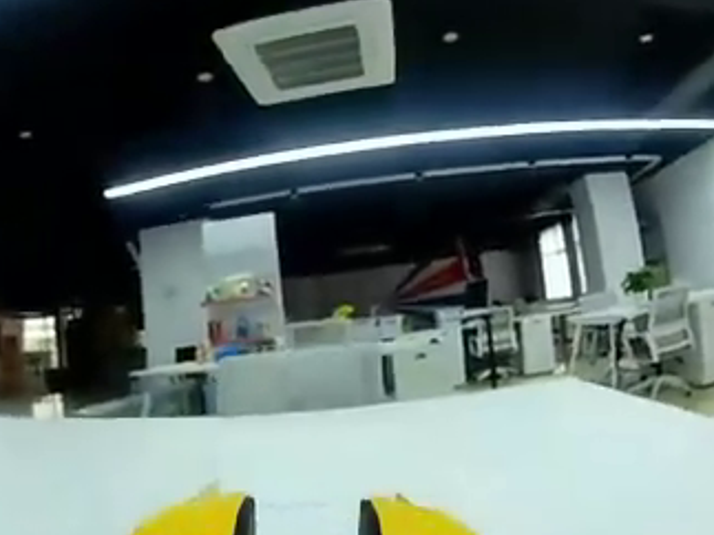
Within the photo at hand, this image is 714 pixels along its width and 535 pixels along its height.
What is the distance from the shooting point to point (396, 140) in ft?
13.442

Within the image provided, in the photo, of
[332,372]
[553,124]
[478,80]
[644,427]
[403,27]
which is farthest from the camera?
[553,124]

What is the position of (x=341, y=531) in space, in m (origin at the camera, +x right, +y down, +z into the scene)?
(-0.009, 0.256, 0.403)

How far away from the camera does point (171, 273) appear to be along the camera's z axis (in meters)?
5.217

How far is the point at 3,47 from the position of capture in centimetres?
185.1

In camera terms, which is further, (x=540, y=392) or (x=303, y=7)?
(x=303, y=7)

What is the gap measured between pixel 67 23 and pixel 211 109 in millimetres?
1334

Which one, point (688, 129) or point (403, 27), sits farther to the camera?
point (688, 129)

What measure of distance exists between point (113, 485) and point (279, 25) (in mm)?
2231

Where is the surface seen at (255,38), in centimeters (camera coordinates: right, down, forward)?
(-51.1, -122.0, 222.6)

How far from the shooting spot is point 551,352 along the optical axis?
16.847ft

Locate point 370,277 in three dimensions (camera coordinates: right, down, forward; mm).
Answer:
(153, 113, 5352)

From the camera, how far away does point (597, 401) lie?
76.4 centimetres

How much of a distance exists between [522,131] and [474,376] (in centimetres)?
274.2

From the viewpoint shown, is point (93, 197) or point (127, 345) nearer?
point (93, 197)

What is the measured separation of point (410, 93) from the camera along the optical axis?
3.308 metres

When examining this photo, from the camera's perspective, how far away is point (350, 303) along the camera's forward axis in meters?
5.273

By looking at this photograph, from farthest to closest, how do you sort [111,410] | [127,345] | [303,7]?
[127,345]
[111,410]
[303,7]

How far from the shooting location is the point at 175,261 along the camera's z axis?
206.50 inches

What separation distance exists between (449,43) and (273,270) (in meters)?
2.536

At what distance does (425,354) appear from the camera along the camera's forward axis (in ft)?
10.788

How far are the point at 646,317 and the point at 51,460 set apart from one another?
3936 millimetres

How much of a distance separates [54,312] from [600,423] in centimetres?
555.6
